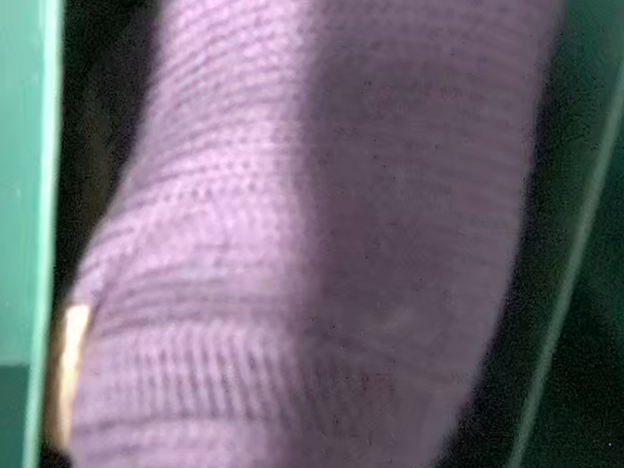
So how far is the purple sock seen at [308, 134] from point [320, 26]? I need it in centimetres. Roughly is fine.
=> 1
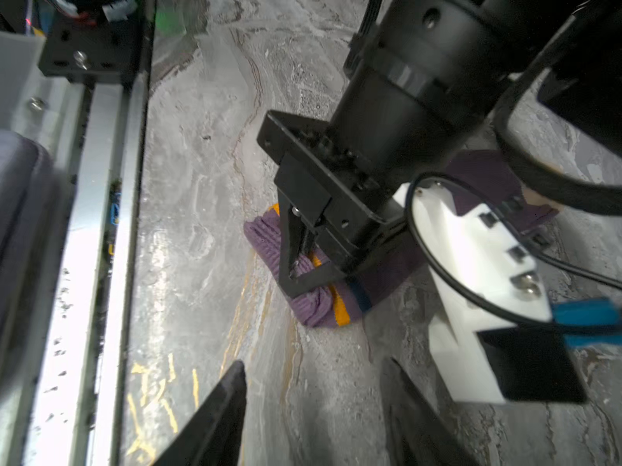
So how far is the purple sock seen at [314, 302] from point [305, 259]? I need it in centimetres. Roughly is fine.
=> 3
